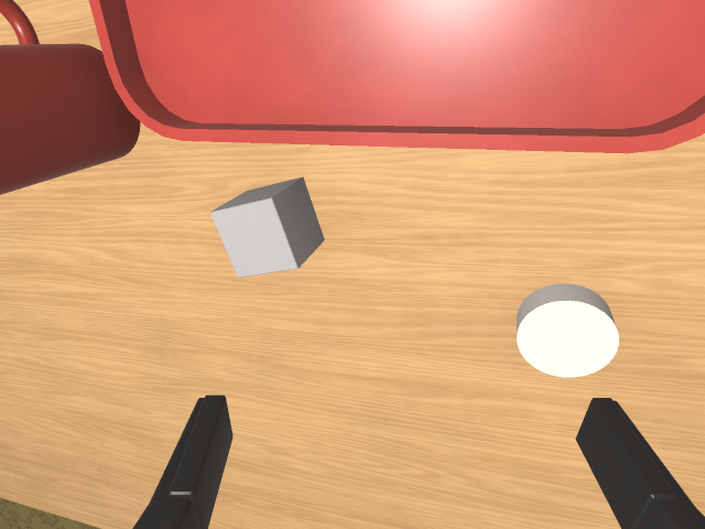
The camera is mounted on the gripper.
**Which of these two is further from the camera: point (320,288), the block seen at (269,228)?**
Point (320,288).

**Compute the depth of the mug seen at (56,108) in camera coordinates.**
About 22.6 centimetres.

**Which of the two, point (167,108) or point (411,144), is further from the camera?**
Point (167,108).

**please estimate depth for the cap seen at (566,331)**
About 23.3 centimetres.

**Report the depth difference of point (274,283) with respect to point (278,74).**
About 6.8 centimetres.

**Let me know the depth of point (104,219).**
About 32.9 centimetres.

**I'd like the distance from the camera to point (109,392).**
About 43.0 centimetres.

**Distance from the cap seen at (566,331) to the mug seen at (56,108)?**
About 28.9 centimetres.

